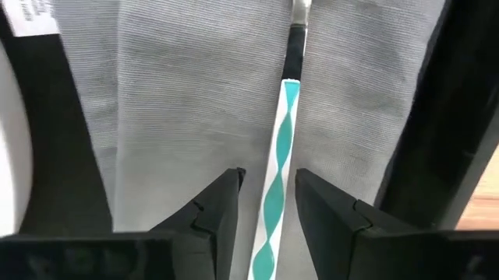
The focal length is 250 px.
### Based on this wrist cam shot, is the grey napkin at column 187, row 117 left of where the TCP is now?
Yes.

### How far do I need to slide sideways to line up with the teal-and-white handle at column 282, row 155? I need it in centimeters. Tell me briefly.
From here, 0.3 centimeters to the right.

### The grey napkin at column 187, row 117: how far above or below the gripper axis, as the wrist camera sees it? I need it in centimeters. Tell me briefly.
About 2.9 centimeters up.

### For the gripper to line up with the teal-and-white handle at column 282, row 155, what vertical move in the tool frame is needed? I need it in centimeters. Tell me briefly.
Approximately 1.3 centimeters up.

